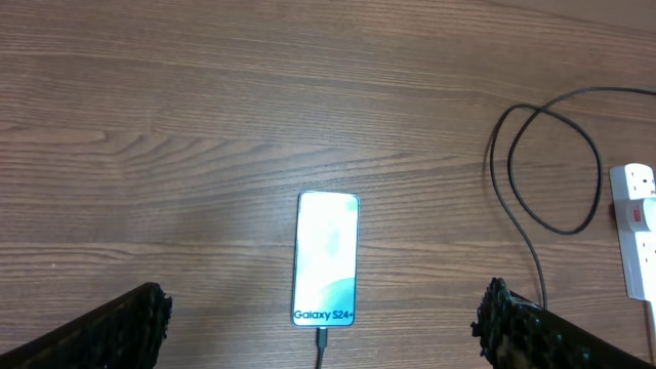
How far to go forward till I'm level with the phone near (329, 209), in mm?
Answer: Around 285 mm.
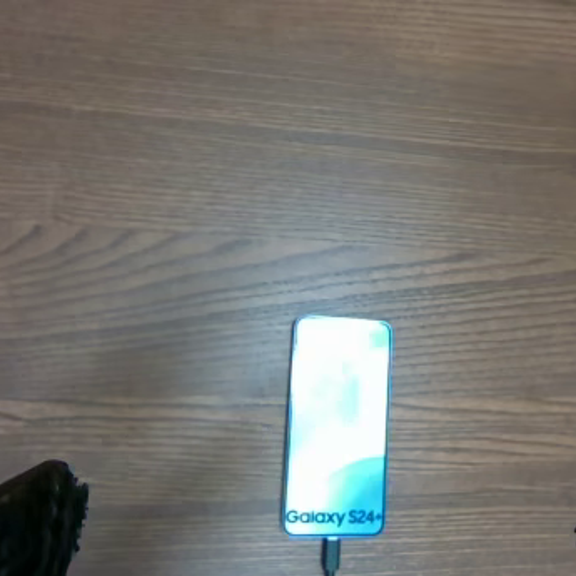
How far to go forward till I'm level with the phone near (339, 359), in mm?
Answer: Around 278 mm.
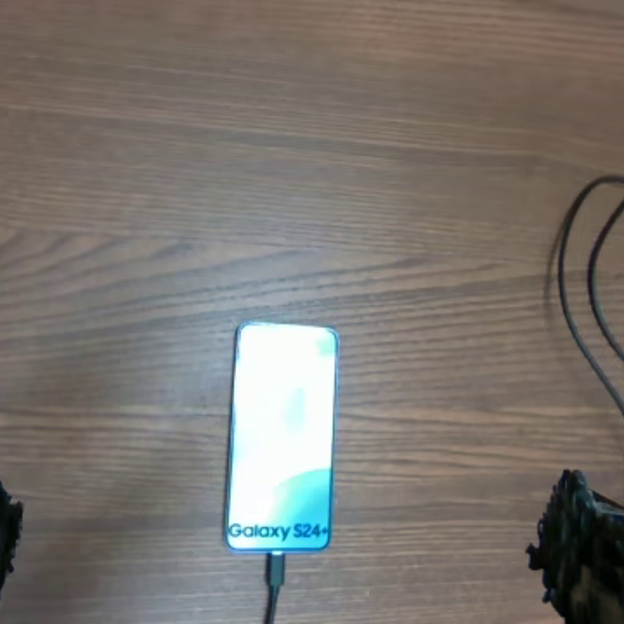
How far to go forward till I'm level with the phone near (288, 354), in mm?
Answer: Around 287 mm.
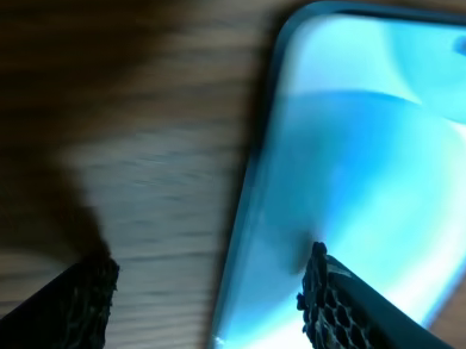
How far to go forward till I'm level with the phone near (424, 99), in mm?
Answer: Around 9 mm.
